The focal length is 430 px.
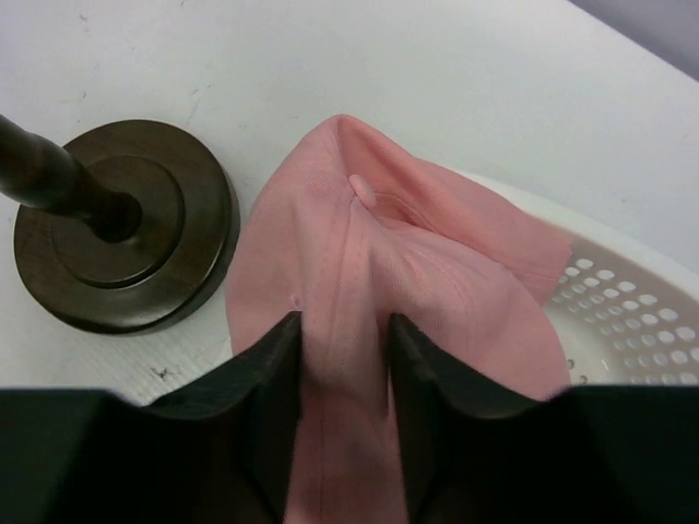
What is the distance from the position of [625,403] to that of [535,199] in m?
0.195

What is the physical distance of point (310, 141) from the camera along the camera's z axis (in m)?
0.170

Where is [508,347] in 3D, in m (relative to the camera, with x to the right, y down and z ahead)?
(0.065, 0.035, 0.172)

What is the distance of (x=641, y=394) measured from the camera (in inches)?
1.31

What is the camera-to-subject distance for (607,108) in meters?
0.309

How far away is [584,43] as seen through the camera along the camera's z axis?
0.321 metres

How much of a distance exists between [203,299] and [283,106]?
0.154 m

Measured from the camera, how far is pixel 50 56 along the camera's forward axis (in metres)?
0.346

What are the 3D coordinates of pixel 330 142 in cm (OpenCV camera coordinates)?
(-0.7, -4.6, 16.9)

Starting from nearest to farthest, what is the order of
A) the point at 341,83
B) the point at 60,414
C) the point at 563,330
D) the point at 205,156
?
the point at 60,414
the point at 563,330
the point at 205,156
the point at 341,83

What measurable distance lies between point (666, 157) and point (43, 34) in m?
0.492

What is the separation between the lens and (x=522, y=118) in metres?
0.311

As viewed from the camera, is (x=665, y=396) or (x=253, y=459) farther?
(x=253, y=459)

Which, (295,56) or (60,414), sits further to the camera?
(295,56)

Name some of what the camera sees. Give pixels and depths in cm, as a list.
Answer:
- basket (628, 317): 23.3 cm
- pink peaked cap (437, 262): 15.8 cm

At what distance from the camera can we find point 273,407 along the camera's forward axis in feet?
0.283

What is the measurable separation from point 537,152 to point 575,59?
0.083 meters

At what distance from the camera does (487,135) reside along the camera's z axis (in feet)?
1.015
